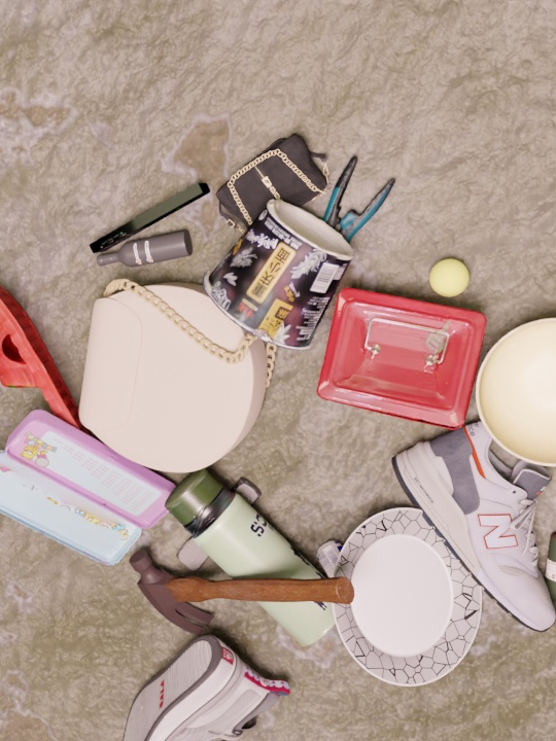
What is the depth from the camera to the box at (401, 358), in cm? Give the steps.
Opposite edges: (327, 340), (476, 373)
True size across the line of sight ~ 16.2 cm
Apparent size = sqrt((476 - 327)**2 + (373 - 340)**2) = 153 px
Focal length ~ 940 px
Depth = focal length * true size / apparent size = 940 * 16.2 / 153 = 99.5 cm
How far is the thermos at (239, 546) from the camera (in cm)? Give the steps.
Opposite edges: (188, 474), (319, 641)
True size across the line of sight ~ 24.4 cm
Apparent size = sqrt((319 - 188)**2 + (641 - 474)**2) = 212 px
Depth = focal length * true size / apparent size = 940 * 24.4 / 212 = 108.2 cm
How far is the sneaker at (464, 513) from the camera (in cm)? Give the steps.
Opposite edges: (409, 447), (554, 623)
True size across the line of sight ~ 24.2 cm
Apparent size = sqrt((554 - 409)**2 + (623 - 447)**2) = 228 px
Depth = focal length * true size / apparent size = 940 * 24.2 / 228 = 99.8 cm
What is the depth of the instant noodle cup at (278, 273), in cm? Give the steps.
Opposite edges: (310, 212), (245, 330)
True size across the line of sight ~ 14.1 cm
Apparent size = sqrt((310 - 245)**2 + (330 - 212)**2) = 135 px
Depth = focal length * true size / apparent size = 940 * 14.1 / 135 = 98.2 cm
